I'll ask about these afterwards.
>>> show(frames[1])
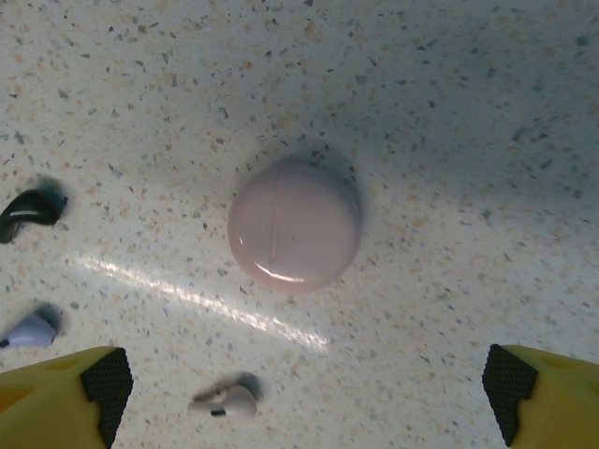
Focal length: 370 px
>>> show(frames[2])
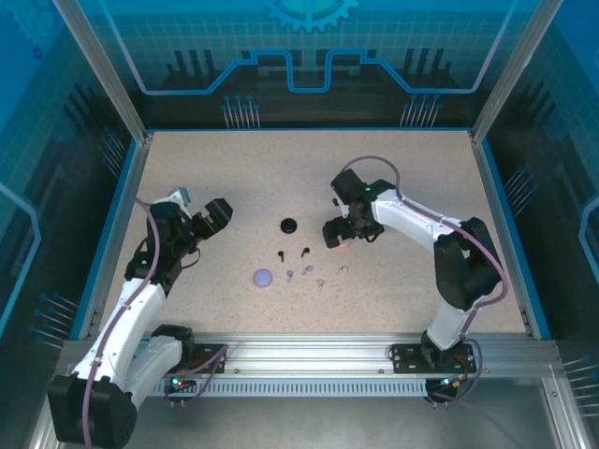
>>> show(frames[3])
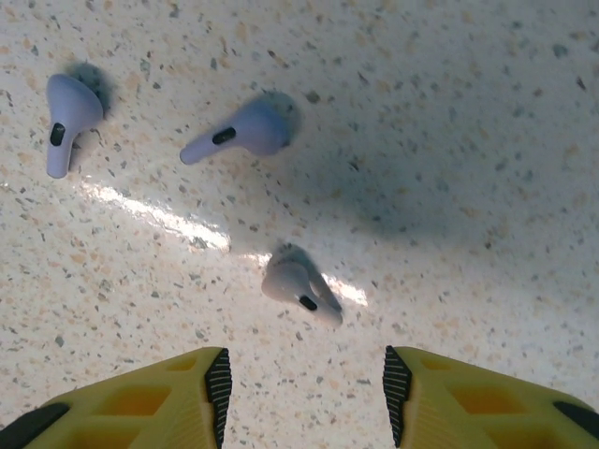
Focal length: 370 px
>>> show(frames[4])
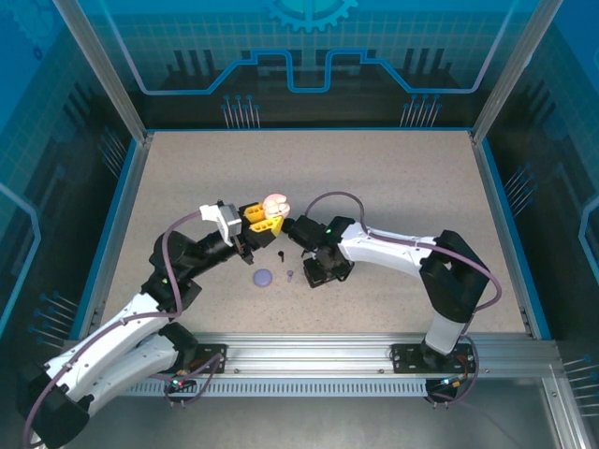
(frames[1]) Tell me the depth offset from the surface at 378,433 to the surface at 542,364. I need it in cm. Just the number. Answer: -9.7
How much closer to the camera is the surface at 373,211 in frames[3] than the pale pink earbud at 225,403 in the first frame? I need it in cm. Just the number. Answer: 3.9
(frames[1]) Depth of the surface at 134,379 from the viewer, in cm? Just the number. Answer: 17.2
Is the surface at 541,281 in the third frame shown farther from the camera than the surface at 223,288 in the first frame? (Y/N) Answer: N
